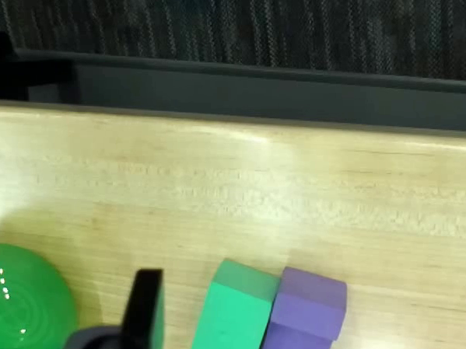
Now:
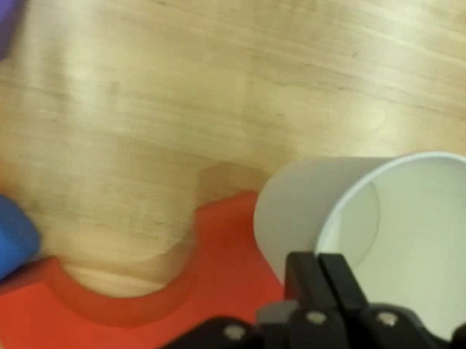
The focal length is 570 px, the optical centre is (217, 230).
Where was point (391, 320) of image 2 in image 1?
on the gripper
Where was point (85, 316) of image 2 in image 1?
out of view
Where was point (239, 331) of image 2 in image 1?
on the gripper
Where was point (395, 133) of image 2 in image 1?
out of view
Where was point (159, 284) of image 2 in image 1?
out of view
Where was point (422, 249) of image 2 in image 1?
out of view
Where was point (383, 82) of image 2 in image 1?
out of view
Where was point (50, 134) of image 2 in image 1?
out of view
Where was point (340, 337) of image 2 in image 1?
on the gripper
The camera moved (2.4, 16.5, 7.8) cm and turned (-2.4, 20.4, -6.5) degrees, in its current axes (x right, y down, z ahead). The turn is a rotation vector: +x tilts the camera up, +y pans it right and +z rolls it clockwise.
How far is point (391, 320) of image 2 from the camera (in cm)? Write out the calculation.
Match in image 1: it moves with the camera, so can't triangulate
Depth by eye ≈ 12.6 cm
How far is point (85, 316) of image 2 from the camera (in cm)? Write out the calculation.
Match in image 1: out of view, so can't triangulate
Depth by eye ≈ 29.2 cm
